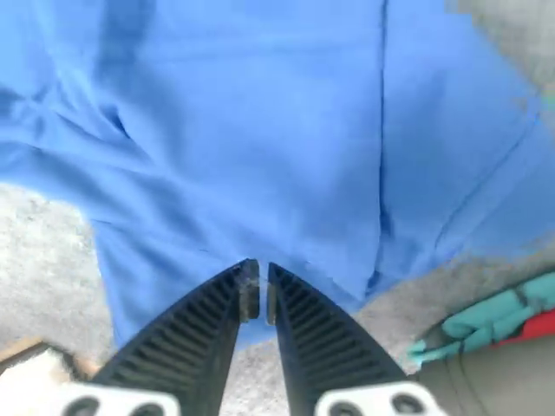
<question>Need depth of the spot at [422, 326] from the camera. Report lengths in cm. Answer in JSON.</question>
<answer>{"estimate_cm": 20.0}</answer>
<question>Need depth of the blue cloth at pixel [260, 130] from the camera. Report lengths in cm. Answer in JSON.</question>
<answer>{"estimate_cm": 15.4}</answer>
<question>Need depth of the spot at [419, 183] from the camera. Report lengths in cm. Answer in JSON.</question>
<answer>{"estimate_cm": 15.3}</answer>
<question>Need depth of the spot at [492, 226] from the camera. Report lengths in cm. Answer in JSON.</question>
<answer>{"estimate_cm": 16.3}</answer>
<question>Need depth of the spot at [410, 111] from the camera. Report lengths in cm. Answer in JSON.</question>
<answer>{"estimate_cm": 14.3}</answer>
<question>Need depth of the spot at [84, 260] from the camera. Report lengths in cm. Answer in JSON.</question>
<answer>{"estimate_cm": 20.3}</answer>
